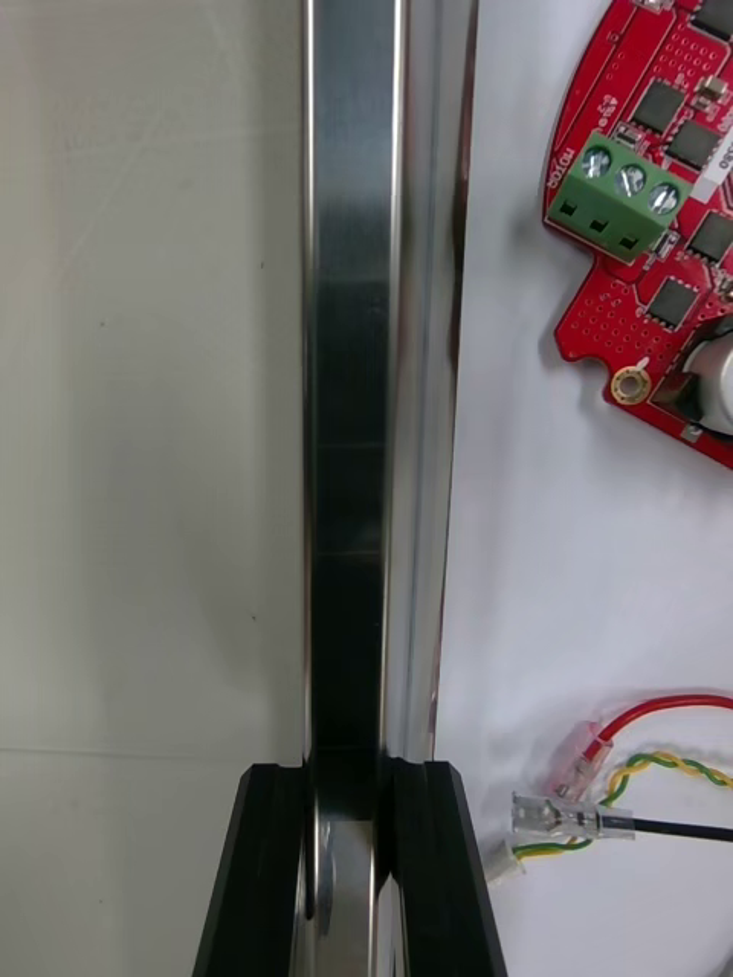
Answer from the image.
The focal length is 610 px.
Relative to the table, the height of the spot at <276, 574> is 0 cm.
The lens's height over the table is 10 cm.
